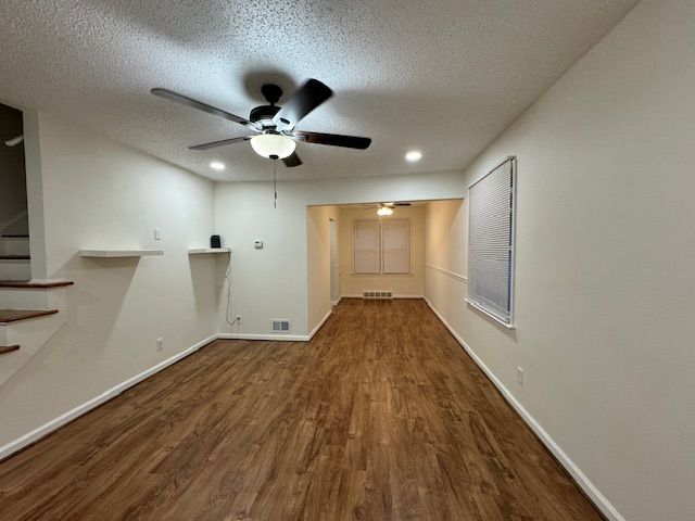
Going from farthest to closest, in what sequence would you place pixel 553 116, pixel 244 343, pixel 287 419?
pixel 244 343
pixel 287 419
pixel 553 116

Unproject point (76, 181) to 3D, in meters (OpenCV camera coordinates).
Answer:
(-2.21, -0.64, 2.32)

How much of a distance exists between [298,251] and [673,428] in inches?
148

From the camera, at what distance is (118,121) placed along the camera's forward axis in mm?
2232

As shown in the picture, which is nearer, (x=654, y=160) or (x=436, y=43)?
(x=654, y=160)

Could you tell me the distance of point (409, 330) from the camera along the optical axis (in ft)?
15.5

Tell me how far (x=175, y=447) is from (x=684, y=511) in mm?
2613

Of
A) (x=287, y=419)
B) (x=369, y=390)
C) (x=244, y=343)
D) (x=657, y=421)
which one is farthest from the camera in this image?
(x=244, y=343)

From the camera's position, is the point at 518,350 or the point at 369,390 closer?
the point at 518,350

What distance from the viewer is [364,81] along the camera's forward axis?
5.74ft

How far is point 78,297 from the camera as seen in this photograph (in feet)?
7.64

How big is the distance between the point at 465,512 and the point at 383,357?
2.13 m

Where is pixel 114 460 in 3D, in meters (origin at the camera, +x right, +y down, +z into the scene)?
(-1.50, 1.29, 1.84)

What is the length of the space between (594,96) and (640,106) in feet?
1.07

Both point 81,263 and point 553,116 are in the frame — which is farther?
point 81,263

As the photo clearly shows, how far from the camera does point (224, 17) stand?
1.26m

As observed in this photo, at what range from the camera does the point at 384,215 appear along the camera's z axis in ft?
23.7

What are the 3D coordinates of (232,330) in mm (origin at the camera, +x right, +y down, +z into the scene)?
(-1754, 1072, 4352)

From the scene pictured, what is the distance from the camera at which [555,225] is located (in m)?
1.83

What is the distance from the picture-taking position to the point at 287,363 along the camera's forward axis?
342 centimetres

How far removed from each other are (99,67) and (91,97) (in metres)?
0.44

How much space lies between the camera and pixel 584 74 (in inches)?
60.3

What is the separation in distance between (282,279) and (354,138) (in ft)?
9.14
